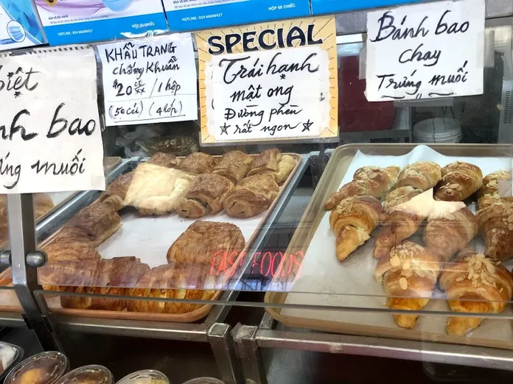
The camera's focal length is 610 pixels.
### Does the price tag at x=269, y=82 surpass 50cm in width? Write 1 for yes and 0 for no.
0

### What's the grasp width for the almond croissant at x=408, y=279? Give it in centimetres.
10.0cm

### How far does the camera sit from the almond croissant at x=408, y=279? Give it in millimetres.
983mm

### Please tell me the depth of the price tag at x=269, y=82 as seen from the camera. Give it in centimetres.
93.5cm

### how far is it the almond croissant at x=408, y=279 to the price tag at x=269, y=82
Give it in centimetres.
38.2cm

